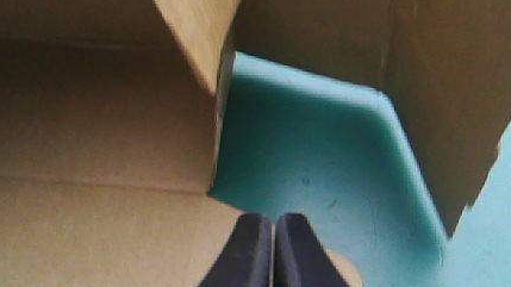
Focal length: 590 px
Current distance from fingertips to the box at (41, 153)? [inches] Answer in JSON.
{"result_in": 11.7}
